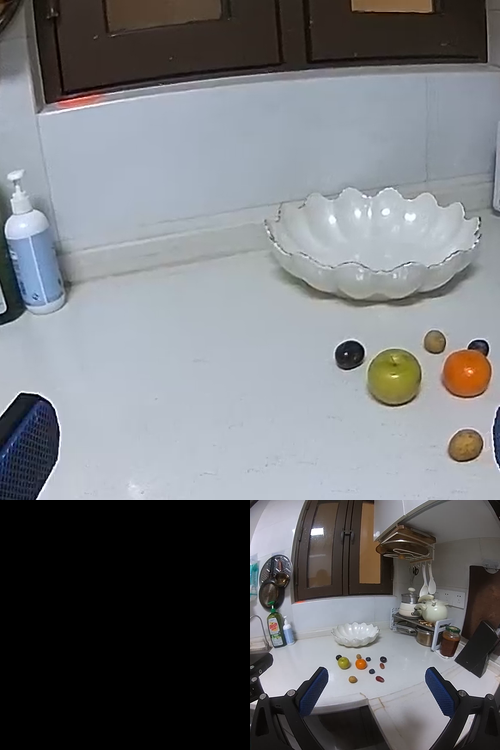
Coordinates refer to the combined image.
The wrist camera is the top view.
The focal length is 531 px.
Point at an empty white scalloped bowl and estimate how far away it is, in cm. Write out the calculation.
Position in the image: (371, 244)
Edge pixels: (270, 243), (476, 246)
Apparent size = sqrt((476 - 270)^2 + (246 - 243)^2) = 206 px
Actual size: about 27.5 cm
Depth = focal length * actual size / apparent size = 531 * 27.5 / 206 = 70.9 cm
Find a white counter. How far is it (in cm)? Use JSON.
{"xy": [153, 420], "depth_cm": 45.4}
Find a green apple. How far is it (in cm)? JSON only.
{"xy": [393, 377], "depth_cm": 43.9}
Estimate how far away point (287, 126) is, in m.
0.773
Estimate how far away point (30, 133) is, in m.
0.664
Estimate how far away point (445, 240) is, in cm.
71.9
